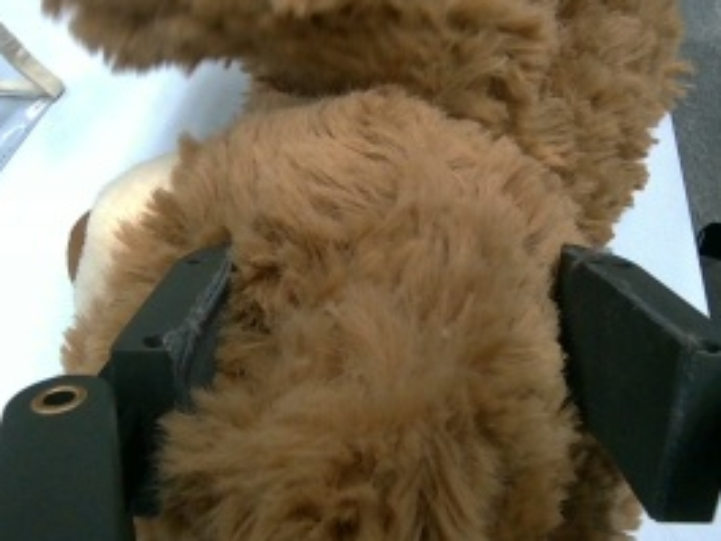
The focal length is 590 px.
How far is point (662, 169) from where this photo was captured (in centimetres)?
24.3

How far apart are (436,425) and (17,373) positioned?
0.624 feet

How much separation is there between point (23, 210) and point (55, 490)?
0.778ft

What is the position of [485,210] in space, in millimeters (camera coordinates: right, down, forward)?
(20, -10, 94)

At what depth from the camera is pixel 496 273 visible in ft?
0.292

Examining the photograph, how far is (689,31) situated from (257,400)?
1517 mm

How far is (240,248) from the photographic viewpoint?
0.313 feet

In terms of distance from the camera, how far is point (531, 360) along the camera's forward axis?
0.084 meters

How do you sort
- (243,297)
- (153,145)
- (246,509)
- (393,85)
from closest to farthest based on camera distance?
(246,509) → (243,297) → (393,85) → (153,145)

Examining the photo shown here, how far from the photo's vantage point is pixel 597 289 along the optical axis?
0.090 meters

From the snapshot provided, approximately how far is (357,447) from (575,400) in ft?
0.127

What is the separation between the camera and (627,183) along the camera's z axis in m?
0.167

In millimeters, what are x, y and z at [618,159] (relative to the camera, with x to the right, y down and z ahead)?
(71, -31, 163)

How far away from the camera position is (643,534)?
0.568 feet

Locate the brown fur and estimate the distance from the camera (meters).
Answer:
(384, 330), 0.082 meters

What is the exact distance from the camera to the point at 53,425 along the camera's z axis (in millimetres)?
62

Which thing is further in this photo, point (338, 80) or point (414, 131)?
point (338, 80)

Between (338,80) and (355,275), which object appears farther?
(338,80)
